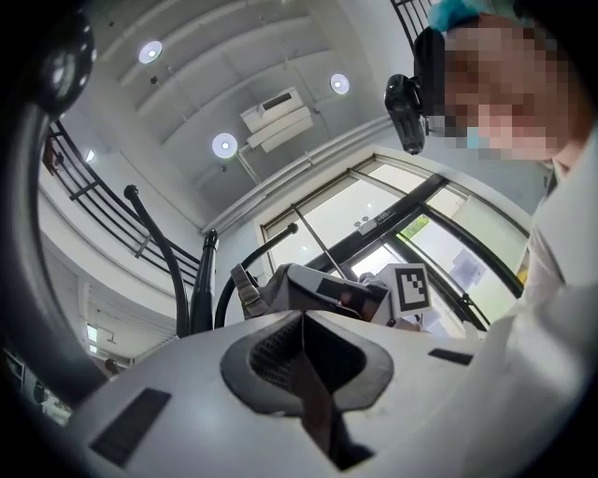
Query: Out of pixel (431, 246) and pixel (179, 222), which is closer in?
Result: That's pixel (431, 246).
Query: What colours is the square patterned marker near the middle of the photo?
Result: Black and white
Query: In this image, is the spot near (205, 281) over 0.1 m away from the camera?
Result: Yes
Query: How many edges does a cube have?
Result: Twelve
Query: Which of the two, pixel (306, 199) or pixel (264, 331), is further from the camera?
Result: Pixel (306, 199) sits farther back.
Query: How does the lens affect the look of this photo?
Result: The wide fisheye lens bends straight lines and leaves dark, rounded corners.
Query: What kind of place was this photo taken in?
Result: It was taken inside a building with a high ceiling, railings and large glass doors or windows.
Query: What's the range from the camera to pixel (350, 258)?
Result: Roughly 1.90 m from the viewpoint.
